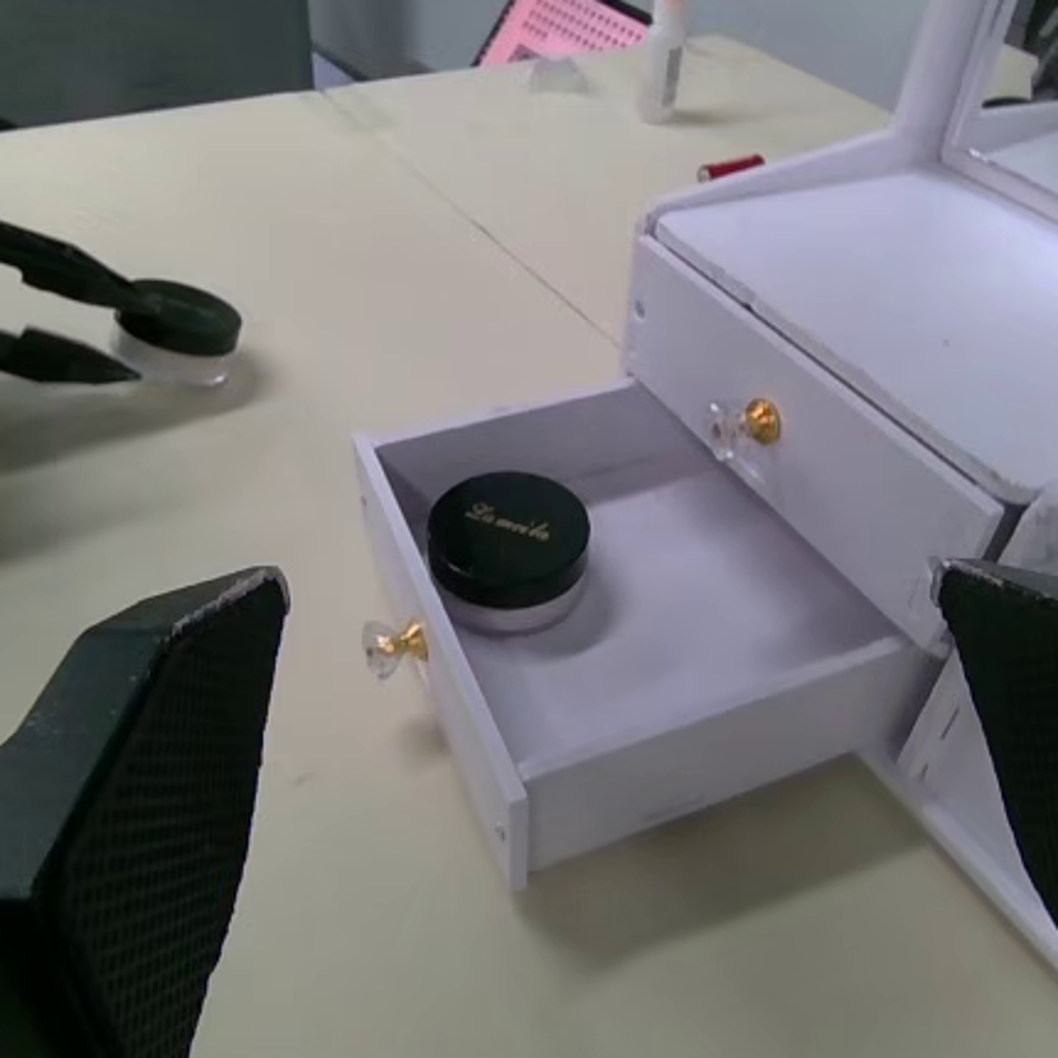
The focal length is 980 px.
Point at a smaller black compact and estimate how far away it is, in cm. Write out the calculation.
Pixel: (510, 530)
Opposite edges: (509, 473), (509, 633)
Apparent size = 633 − 473 = 160 px
Physical size ≈ 5.4 cm
Distance from the camera = focal length × physical size ÷ apparent size = 980 × 5.4 ÷ 160 = 33.1 cm
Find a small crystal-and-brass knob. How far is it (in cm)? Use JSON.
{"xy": [389, 645], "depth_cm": 29.0}
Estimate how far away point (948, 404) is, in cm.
24.4
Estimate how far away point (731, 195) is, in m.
0.329
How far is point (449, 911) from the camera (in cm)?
26.4
